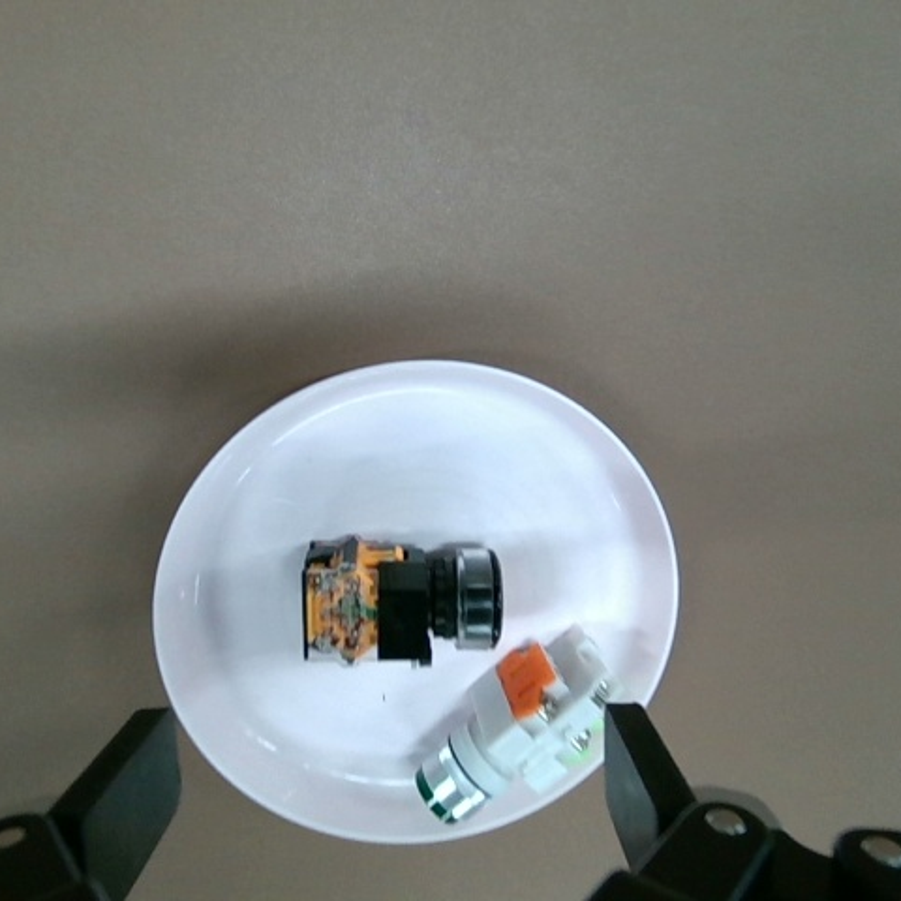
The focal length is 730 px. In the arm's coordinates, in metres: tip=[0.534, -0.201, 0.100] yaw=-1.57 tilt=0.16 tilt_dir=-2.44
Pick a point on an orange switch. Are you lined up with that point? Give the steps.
Orange switch: pixel (397, 603)
Going straight down, the gripper lands at: (376, 570)
Error right in the image ≈ 0.006 m
Error up in the image ≈ -0.010 m
Image right, in the arm's axes = (cos(yaw), sin(yaw)) = (cos(-1.57), sin(-1.57)) = (0.001, -1.000)
Image up, in the arm's axes = (-sin(yaw), cos(yaw)) = (1.000, 0.001)
Move = error right * image right + error up * image up = 0.006 * (0.001, -1.000) + (-0.010) * (1.000, 0.001) = (-0.010, -0.006) m
New position = tip + move = (0.534, -0.201) + (-0.010, -0.006) = (0.524, -0.207) m
Distance to move = sqrt((-0.010)^2 + (-0.006)^2) = 0.012 m
Lined up (within 0.02 m)? 0.012 < 0.02, so yes
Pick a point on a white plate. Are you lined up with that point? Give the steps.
White plate: pixel (397, 442)
Going straight down, the gripper lands at: (376, 570)
Error right in the image ≈ 0.009 m
Error up in the image ≈ 0.040 m
Image right, in the arm's axes = (cos(yaw), sin(yaw)) = (cos(-1.57), sin(-1.57)) = (0.001, -1.000)
Image up, in the arm's axes = (-sin(yaw), cos(yaw)) = (1.000, 0.001)
Move = error right * image right + error up * image up = 0.009 * (0.001, -1.000) + 0.040 * (1.000, 0.001) = (0.040, -0.009) m
New position = tip + move = (0.534, -0.201) + (0.040, -0.009) = (0.574, -0.210) m
Distance to move = sqrt(0.040^2 + (-0.009)^2) = 0.041 m
Lined up (within 0.02 m)? 0.041 >= 0.02, so no
